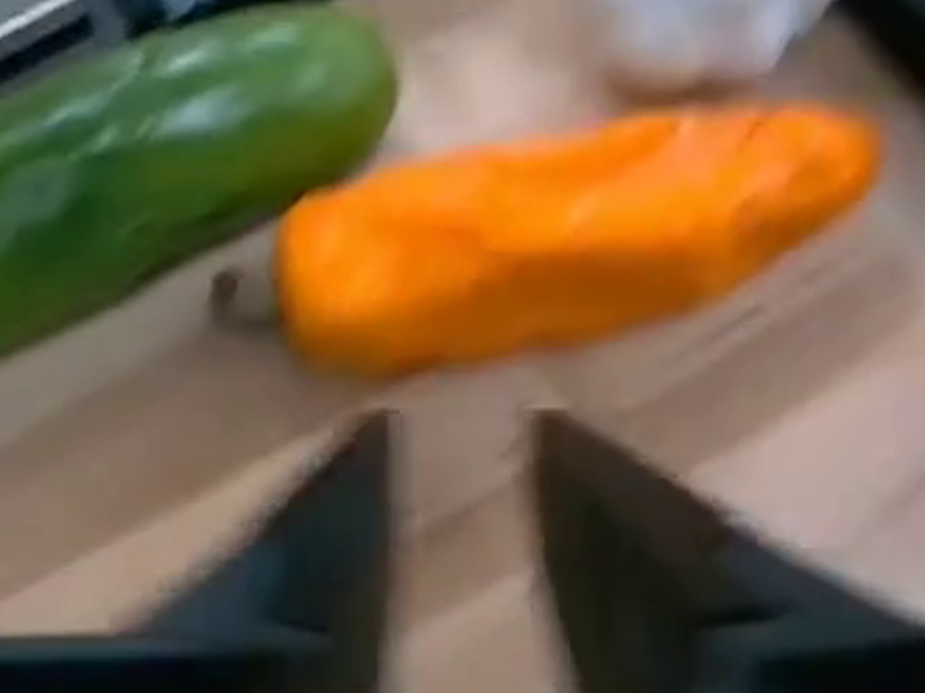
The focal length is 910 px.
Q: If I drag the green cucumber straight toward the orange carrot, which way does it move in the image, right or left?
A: right
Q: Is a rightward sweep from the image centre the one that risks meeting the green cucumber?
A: no
